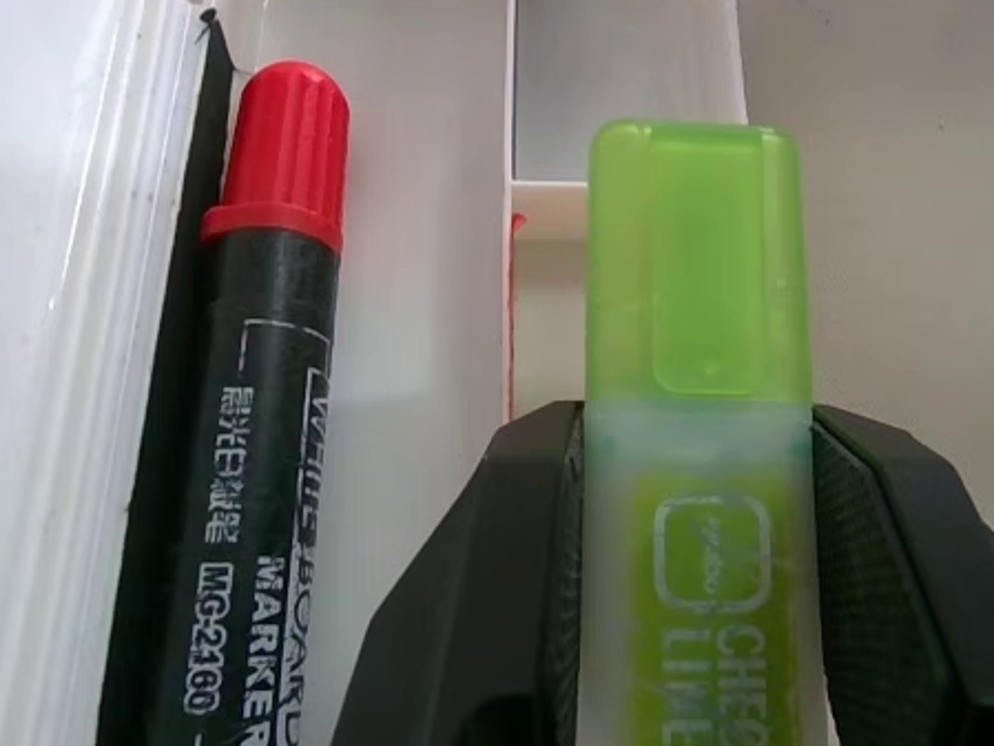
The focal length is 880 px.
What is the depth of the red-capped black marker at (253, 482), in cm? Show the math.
Real size ≈ 1.7 cm
Edge pixels: (188, 475), (318, 489)
Size in the image = √((318 - 188)² + (489 - 475)²) = 131 px
Depth = focal length × real size / size in the image = 880 × 1.7 / 131 = 11.4 cm
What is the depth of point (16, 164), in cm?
10.4
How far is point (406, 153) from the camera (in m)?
0.15
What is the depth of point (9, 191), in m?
0.10
